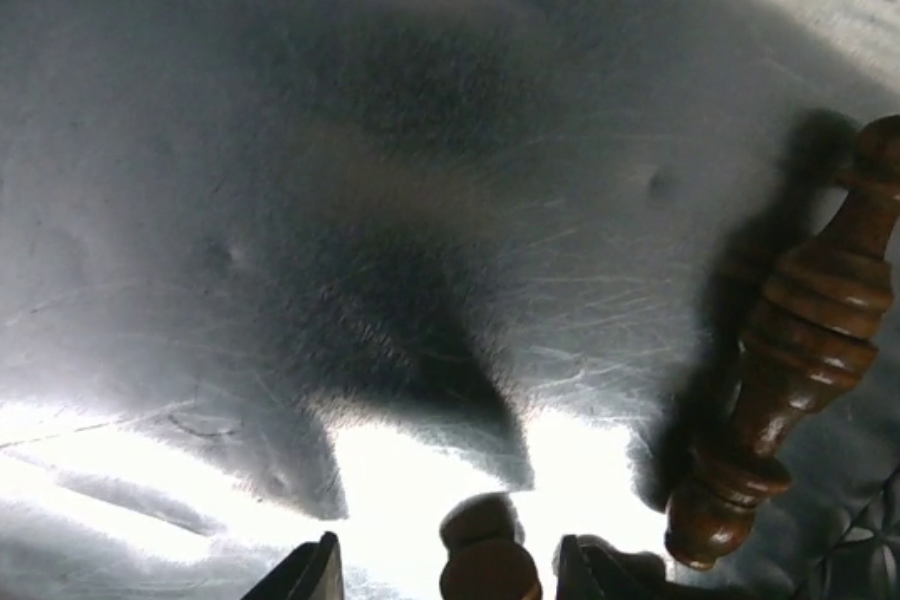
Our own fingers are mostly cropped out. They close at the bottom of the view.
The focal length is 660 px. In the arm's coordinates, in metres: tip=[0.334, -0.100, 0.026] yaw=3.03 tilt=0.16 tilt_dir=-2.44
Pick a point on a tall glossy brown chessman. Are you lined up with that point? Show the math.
Tall glossy brown chessman: pixel (827, 292)
Spot straight below the gripper: (443, 520)
Gap right in the image ≈ 0.050 m
Gap up in the image ≈ 0.042 m
Image right, in the arm's axes = (cos(yaw), sin(yaw)) = (cos(3.03), sin(3.03)) = (-0.994, 0.111)
Image up, in the arm's axes = (-sin(yaw), cos(yaw)) = (-0.111, -0.994)
Move = gap right · image right + gap up · image up = 0.050 · (-0.994, 0.111) + 0.042 · (-0.111, -0.994) = (-0.054, -0.036) m
Target = tip + move = (0.334, -0.100) + (-0.054, -0.036) = (0.280, -0.136) m
Distance to move = √((-0.054)² + (-0.036)²) = 0.065 m
Lined up (within 0.02 m)? 0.065 ≥ 0.02, so no
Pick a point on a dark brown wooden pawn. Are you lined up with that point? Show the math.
Dark brown wooden pawn: pixel (491, 590)
Spot straight below the gripper: (443, 520)
Gap right in the image ≈ 0.007 m
Gap up in the image ≈ -0.005 m
Image right, in the arm's axes = (cos(yaw), sin(yaw)) = (cos(3.03), sin(3.03)) = (-0.994, 0.111)
Image up, in the arm's axes = (-sin(yaw), cos(yaw)) = (-0.111, -0.994)
Move = gap right · image right + gap up · image up = 0.007 · (-0.994, 0.111) + (-0.005) · (-0.111, -0.994) = (-0.006, 0.006) m
Target = tip + move = (0.334, -0.100) + (-0.006, 0.006) = (0.328, -0.094) m
Distance to move = √((-0.006)² + 0.006²) = 0.008 m
Lined up (within 0.02 m)? 0.008 < 0.02, so yes
